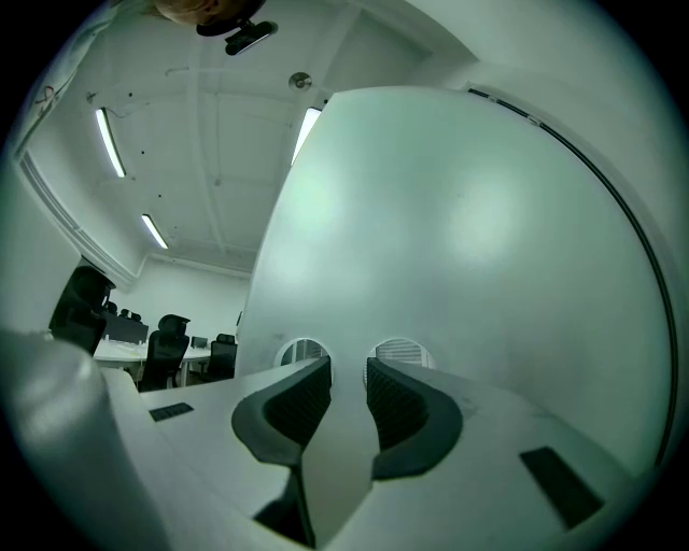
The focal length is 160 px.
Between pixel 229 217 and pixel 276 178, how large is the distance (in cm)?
154.3

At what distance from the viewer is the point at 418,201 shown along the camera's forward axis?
16.4 centimetres

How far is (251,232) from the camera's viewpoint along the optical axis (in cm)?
349.3

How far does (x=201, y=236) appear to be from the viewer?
314.7 cm

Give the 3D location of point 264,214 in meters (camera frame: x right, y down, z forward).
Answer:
(-1.744, -1.291, 3.080)

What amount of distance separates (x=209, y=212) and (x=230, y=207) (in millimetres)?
526

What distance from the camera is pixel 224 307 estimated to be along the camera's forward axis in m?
3.69

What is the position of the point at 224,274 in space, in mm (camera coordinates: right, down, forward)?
(-3619, -31, 4123)

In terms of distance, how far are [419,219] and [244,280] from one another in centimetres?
526.2

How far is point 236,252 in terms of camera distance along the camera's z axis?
162.26 inches

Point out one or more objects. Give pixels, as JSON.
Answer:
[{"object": "door", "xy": [453, 214]}, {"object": "pale handle", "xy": [346, 431]}]

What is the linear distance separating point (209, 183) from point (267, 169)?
110.0 centimetres

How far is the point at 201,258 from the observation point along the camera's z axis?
3.68 meters

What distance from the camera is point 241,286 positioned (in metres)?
4.23

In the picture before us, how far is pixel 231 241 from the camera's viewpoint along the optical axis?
11.975 feet

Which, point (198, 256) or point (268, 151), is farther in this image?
point (198, 256)
